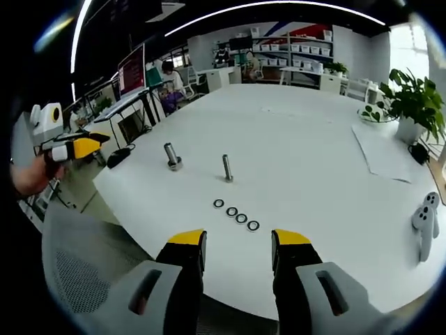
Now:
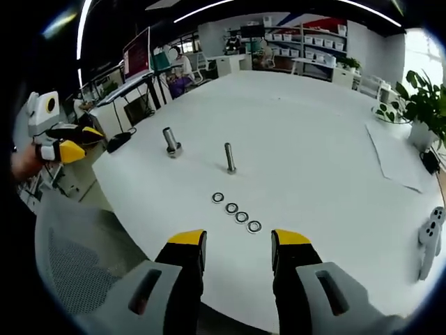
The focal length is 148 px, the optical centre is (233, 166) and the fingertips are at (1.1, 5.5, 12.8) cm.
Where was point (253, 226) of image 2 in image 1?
[252, 225]
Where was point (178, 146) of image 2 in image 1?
[178, 160]
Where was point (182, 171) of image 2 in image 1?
[183, 182]
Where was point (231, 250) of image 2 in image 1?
[233, 248]
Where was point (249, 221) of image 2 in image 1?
[248, 221]
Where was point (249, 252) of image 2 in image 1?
[249, 249]
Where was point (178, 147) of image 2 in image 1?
[178, 161]
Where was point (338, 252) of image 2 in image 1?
[334, 245]
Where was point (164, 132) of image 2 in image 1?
[165, 148]
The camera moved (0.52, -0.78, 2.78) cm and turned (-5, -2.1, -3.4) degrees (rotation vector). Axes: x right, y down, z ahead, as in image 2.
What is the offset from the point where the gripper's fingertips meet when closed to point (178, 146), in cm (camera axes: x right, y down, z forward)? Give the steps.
Same point in image 1: (178, 160)
Lens distortion: small
Corrected for the turn = (178, 160) rotated by (5, 2.1, 3.4) degrees = (184, 144)
Shift in x = 184 − 178 = 6 px, too small to triangulate
Depth ≈ 31.1 cm
Right of the camera ≈ -12.5 cm
Down from the camera ≈ -4.6 cm
From the fingertips = (right, down, depth) − fingertips = (-12.5, -4.6, 31.1) − (1.1, 5.5, 12.8) = (-13.6, -10.1, 18.3) cm
If I closed now, would that point be between the fingertips? no
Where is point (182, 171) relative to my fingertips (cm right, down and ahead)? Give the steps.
Same point in image 1: (183, 182)
Lens distortion: small
Corrected for the turn = (183, 182) rotated by (5, 2.1, 3.4) degrees = (189, 166)
Shift in x = 189 − 182 = 7 px, too small to triangulate
Depth ≈ 28.1 cm
Right of the camera ≈ -10.1 cm
Down from the camera ≈ 0.9 cm
From the fingertips = (right, down, depth) − fingertips = (-10.1, 0.9, 28.1) − (1.1, 5.5, 12.8) = (-11.2, -4.6, 15.3) cm
If I closed now, would that point be between the fingertips? no
